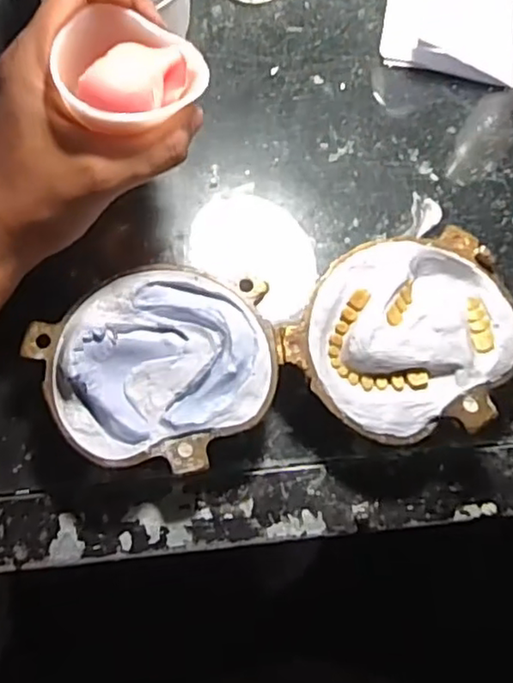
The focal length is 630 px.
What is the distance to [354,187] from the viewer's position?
0.37 meters

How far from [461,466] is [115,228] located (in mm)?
215

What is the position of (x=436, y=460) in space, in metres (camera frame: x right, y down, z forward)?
(0.086, 0.056, 0.325)

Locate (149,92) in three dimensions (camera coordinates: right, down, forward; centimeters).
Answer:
(-4.4, -10.3, 24.7)

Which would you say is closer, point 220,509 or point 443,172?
point 220,509

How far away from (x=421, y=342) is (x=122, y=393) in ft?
0.46

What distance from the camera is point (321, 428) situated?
0.32m

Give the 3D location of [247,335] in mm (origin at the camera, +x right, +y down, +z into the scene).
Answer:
(-6, -4, 301)

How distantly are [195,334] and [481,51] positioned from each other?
0.888 feet

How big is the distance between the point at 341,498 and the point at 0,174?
0.21 meters

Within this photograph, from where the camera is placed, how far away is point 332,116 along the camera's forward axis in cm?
37.9

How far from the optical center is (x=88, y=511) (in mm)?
297

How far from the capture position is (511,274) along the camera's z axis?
359mm

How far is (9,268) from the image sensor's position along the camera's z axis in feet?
0.87

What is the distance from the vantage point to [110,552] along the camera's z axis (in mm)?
294

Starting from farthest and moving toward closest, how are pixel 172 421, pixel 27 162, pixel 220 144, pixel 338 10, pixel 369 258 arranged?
pixel 338 10 → pixel 220 144 → pixel 369 258 → pixel 172 421 → pixel 27 162

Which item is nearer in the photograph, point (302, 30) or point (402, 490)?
point (402, 490)

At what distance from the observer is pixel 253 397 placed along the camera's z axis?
0.29 meters

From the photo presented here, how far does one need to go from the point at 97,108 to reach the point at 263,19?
207 mm

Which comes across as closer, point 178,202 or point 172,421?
point 172,421

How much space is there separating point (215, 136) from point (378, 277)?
0.438 ft

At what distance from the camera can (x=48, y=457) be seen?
0.990 ft

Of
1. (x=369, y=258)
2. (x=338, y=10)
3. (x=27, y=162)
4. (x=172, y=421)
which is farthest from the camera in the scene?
(x=338, y=10)
